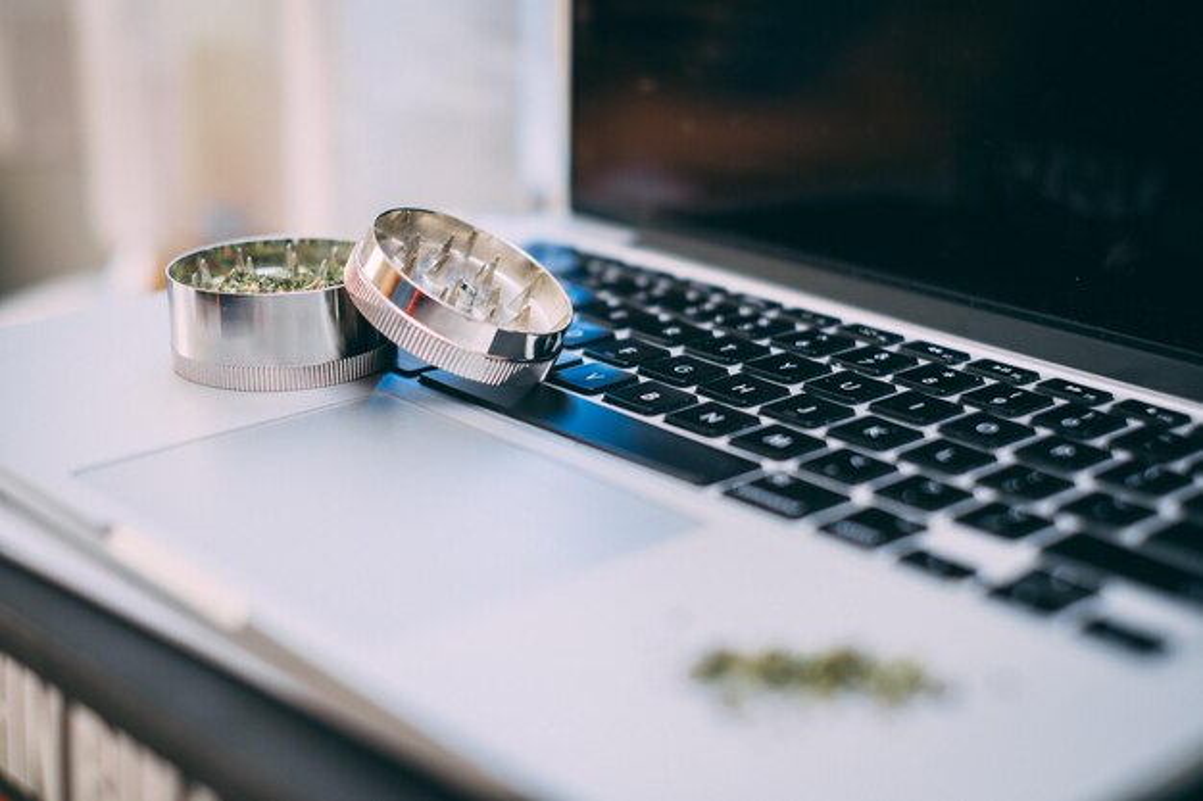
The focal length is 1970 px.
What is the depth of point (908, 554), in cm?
39.2
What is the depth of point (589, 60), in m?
0.64
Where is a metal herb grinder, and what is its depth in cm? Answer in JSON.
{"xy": [458, 298], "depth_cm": 49.0}
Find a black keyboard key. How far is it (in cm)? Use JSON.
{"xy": [600, 429], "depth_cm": 45.7}
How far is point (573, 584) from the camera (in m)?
0.39
